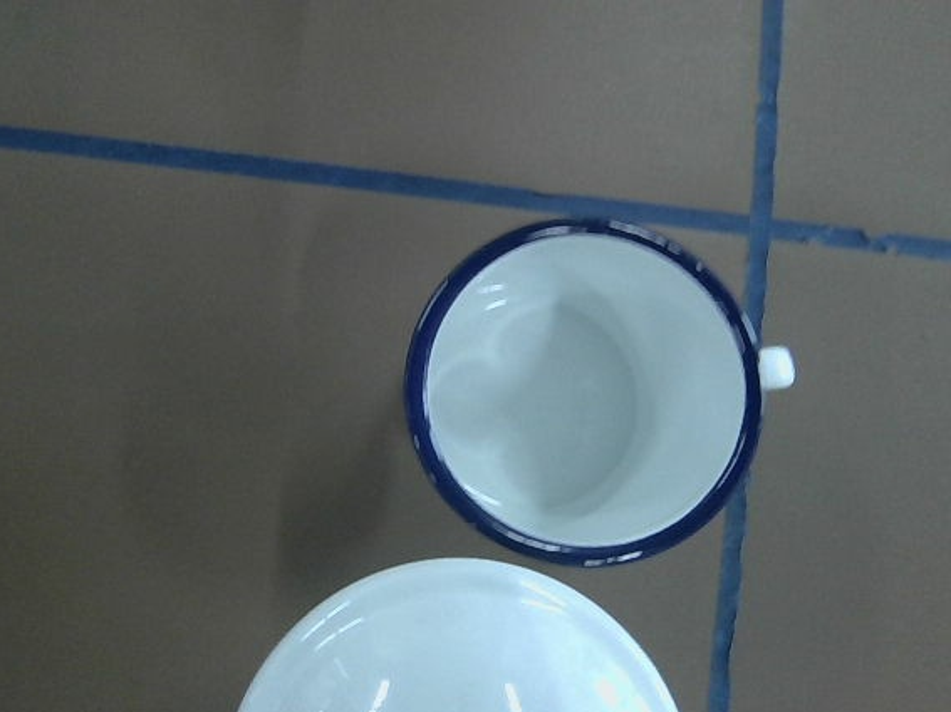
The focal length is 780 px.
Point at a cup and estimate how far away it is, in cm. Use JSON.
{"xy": [591, 376], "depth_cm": 29.5}
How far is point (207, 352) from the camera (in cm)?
32.0
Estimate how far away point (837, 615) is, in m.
0.324
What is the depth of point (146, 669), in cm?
31.5
